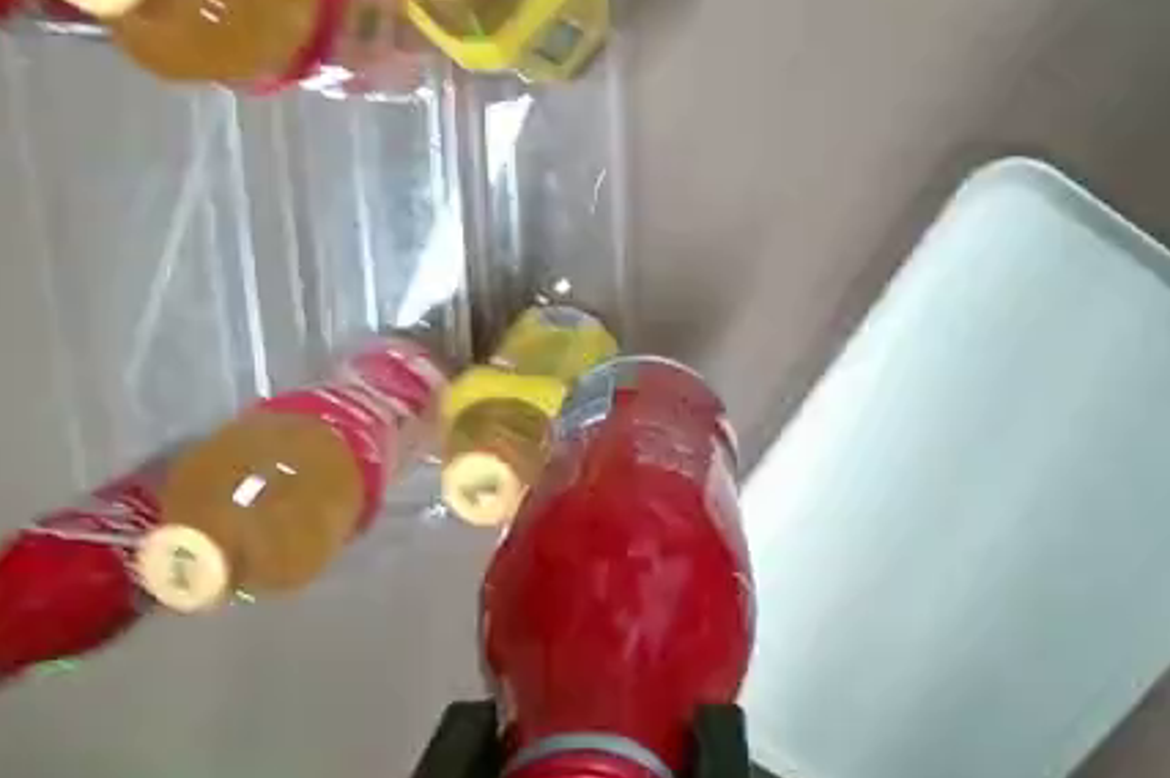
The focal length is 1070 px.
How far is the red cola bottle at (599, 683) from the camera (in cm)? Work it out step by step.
Actual size ~ 3.9 cm
Endpoints: (490, 679), (737, 690)
Size in pixels = sqrt((737 - 490)**2 + (690 - 679)**2) = 247 px
Depth = focal length * actual size / size in pixels = 1070 * 3.9 / 247 = 16.9 cm
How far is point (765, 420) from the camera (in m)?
0.609
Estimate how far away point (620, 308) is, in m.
0.598
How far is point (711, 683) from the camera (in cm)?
16.3
